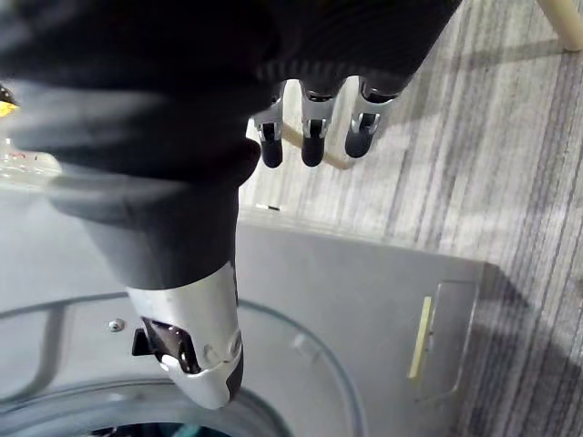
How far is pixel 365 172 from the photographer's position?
57.3cm

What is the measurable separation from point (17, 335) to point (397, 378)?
0.323m

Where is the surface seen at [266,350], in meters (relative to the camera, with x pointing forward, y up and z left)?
(0.214, -0.094, 0.014)

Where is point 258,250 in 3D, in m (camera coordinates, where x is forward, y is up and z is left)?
(0.196, -0.015, 0.018)

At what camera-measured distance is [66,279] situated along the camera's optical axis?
14.3 centimetres

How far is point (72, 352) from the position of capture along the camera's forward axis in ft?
0.508

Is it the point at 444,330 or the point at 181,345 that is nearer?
the point at 181,345

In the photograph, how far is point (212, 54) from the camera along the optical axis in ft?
0.129

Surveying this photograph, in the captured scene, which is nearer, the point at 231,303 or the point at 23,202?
the point at 231,303

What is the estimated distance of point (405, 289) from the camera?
285mm

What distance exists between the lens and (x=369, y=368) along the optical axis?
0.275 metres

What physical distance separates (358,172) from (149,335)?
579mm

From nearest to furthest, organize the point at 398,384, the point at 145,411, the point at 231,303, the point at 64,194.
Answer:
1. the point at 64,194
2. the point at 231,303
3. the point at 145,411
4. the point at 398,384

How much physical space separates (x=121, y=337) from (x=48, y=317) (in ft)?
0.129

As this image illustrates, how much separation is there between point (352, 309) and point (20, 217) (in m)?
0.238

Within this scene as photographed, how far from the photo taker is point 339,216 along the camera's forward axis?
61.5 centimetres

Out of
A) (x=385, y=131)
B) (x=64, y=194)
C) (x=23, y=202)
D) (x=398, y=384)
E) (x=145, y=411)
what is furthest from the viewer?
(x=385, y=131)

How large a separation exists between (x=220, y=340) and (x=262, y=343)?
0.520 ft

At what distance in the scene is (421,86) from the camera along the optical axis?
511mm

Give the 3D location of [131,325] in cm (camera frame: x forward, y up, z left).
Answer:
(16.7, -5.8, 9.2)

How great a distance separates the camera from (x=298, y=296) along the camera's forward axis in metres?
0.219

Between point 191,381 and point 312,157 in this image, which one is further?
point 312,157

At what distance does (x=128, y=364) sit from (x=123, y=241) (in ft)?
0.543
